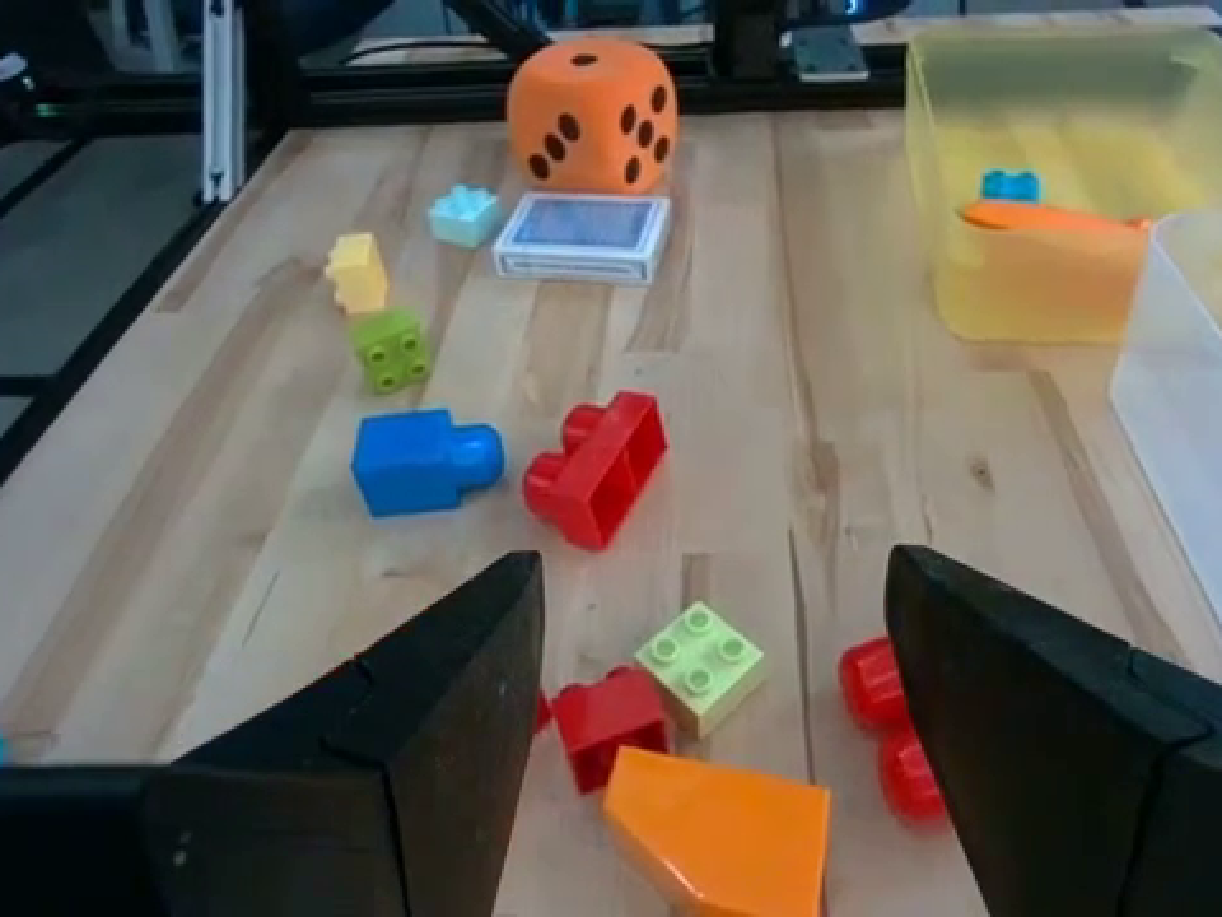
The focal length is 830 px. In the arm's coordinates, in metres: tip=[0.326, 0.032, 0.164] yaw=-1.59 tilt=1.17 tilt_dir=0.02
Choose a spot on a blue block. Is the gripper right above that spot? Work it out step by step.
Blue block: at (423, 459)
Going straight down, the gripper lands: below the picture
Error right in the picture ≈ -0.119 m
Error up in the picture ≈ 0.178 m
Picture right, in the arm's axes = (cos(yaw), sin(yaw)) = (cos(-1.59), sin(-1.59)) = (-0.019, -1.000)
Picture up, in the arm's axes = (-sin(yaw), cos(yaw)) = (1.000, -0.019)
Move = error right × picture right + error up × picture up = -0.119 × (-0.019, -1.000) + 0.178 × (1.000, -0.019) = (0.180, 0.116) m
Target = tip + move = (0.326, 0.032) + (0.180, 0.116) = (0.506, 0.148) m
Length of the move = √(0.180² + 0.116²) = 0.214 m
Lined up (within 0.02 m)? 0.214 ≥ 0.02, so no
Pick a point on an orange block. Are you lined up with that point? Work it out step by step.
Orange block: at (719, 826)
Going straight down, the gripper lands: below the picture
Error right in the picture ≈ -0.008 m
Error up in the picture ≈ 0.028 m
Picture right, in the arm's axes = (cos(yaw), sin(yaw)) = (cos(-1.59), sin(-1.59)) = (-0.019, -1.000)
Picture up, in the arm's axes = (-sin(yaw), cos(yaw)) = (1.000, -0.019)
Move = error right × picture right + error up × picture up = -0.008 × (-0.019, -1.000) + 0.028 × (1.000, -0.019) = (0.028, 0.007) m
Target = tip + move = (0.326, 0.032) + (0.028, 0.007) = (0.354, 0.039) m
Length of the move = √(0.028² + 0.007²) = 0.029 m
Lined up (within 0.02 m)? 0.029 ≥ 0.02, so no
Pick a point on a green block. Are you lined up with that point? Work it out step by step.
Green block: at (701, 661)
Going straight down, the gripper lands: below the picture
Error right in the picture ≈ -0.011 m
Error up in the picture ≈ 0.088 m
Picture right, in the arm's axes = (cos(yaw), sin(yaw)) = (cos(-1.59), sin(-1.59)) = (-0.019, -1.000)
Picture up, in the arm's axes = (-sin(yaw), cos(yaw)) = (1.000, -0.019)
Move = error right × picture right + error up × picture up = -0.011 × (-0.019, -1.000) + 0.088 × (1.000, -0.019) = (0.088, 0.009) m
Target = tip + move = (0.326, 0.032) + (0.088, 0.009) = (0.414, 0.041) m
Length of the move = √(0.088² + 0.009²) = 0.088 m
Lined up (within 0.02 m)? 0.088 ≥ 0.02, so no
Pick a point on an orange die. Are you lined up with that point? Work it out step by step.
Orange die: at (594, 90)
Going straight down, the gripper lands: below the picture
Error right in the picture ≈ -0.054 m
Error up in the picture ≈ 0.430 m
Picture right, in the arm's axes = (cos(yaw), sin(yaw)) = (cos(-1.59), sin(-1.59)) = (-0.019, -1.000)
Picture up, in the arm's axes = (-sin(yaw), cos(yaw)) = (1.000, -0.019)
Move = error right × picture right + error up × picture up = -0.054 × (-0.019, -1.000) + 0.430 × (1.000, -0.019) = (0.431, 0.046) m
Target = tip + move = (0.326, 0.032) + (0.431, 0.046) = (0.757, 0.078) m
Length of the move = √(0.431² + 0.046²) = 0.433 m
Lined up (within 0.02 m)? 0.433 ≥ 0.02, so no
